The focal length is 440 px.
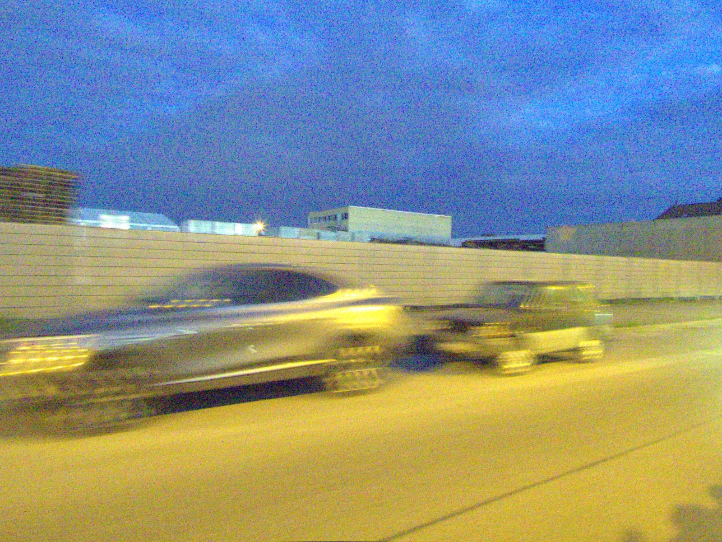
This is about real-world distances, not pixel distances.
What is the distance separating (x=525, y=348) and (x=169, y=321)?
5.19 m

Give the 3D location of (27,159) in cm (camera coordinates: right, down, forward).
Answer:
(-1113, -356, 1434)

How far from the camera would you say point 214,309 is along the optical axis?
4414 millimetres

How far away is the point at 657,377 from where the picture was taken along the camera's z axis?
662 centimetres

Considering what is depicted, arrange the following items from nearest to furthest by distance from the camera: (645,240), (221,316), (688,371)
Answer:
1. (221,316)
2. (688,371)
3. (645,240)

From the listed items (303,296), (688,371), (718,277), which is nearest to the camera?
(303,296)

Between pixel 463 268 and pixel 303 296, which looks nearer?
pixel 303 296

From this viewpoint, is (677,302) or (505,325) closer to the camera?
(505,325)

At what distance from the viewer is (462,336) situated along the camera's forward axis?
6960 millimetres

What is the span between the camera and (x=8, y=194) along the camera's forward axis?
46.3 ft

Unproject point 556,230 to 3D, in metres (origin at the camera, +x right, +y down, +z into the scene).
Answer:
(20.10, -3.99, 46.89)

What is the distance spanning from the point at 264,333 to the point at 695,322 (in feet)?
52.4

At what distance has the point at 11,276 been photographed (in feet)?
27.8

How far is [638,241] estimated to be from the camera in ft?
131

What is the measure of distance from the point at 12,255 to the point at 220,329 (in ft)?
22.4

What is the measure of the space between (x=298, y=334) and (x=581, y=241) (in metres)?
45.7

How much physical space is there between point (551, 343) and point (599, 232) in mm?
40961

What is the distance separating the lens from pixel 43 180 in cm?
1465

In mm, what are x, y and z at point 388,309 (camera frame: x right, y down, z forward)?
(352, 479, 5831)

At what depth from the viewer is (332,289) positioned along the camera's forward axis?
207 inches

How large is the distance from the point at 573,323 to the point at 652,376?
1.38 metres

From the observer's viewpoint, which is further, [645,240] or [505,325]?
[645,240]

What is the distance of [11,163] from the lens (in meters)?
15.1
